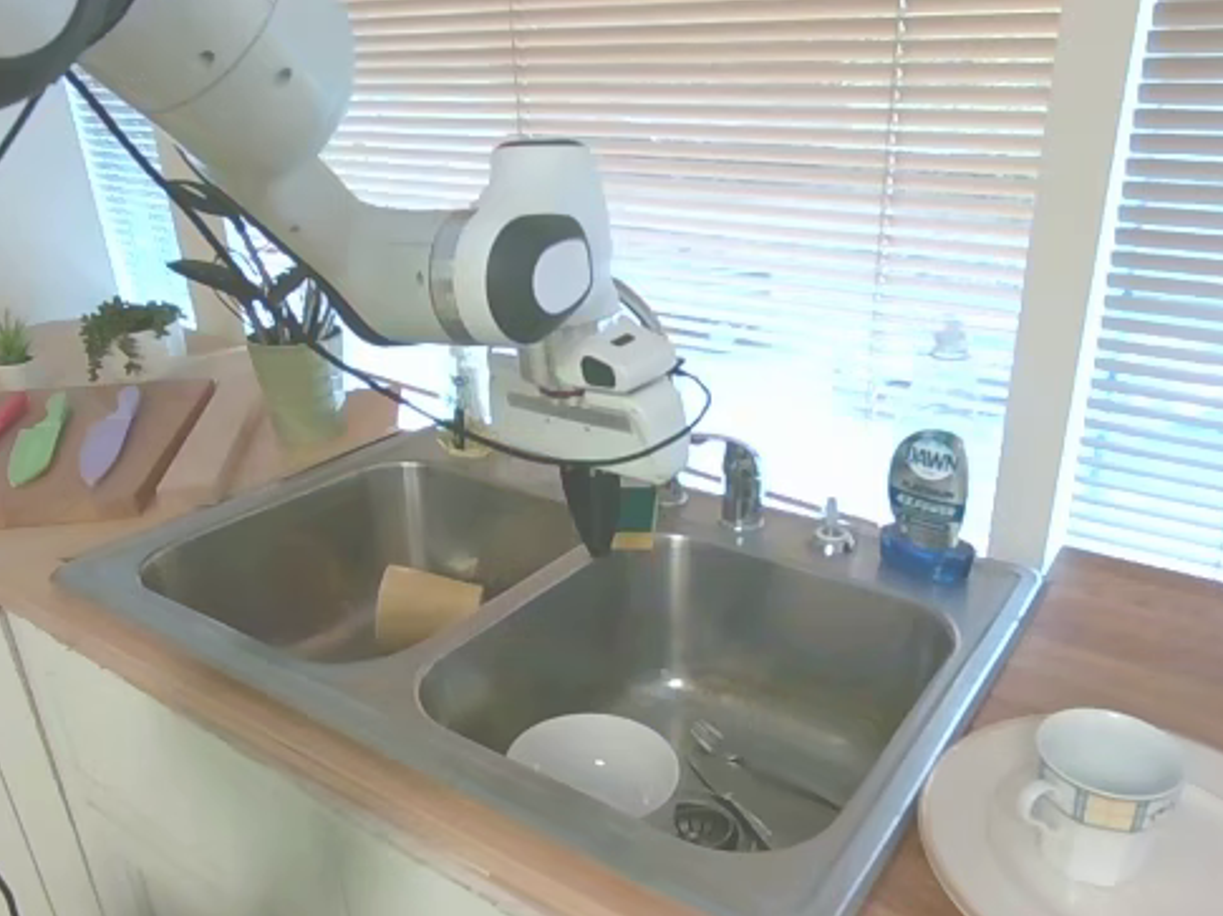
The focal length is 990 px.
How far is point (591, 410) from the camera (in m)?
0.788
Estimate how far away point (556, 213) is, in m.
0.679
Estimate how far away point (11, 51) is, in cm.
31.7
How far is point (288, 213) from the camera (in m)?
0.614
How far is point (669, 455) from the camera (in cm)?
76.0
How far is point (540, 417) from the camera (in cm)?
83.1
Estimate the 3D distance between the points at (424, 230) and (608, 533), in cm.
31.0
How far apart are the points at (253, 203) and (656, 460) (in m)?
0.327
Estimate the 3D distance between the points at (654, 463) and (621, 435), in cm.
3.7
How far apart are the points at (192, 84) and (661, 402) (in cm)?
39.0
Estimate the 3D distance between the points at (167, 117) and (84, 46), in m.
0.122
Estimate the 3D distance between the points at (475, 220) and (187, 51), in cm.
23.8
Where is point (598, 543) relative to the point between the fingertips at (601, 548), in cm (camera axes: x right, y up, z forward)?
-0.2, 0.5, -1.9
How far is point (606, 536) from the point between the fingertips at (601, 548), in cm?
2.2
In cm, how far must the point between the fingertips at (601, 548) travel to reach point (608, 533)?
2.3
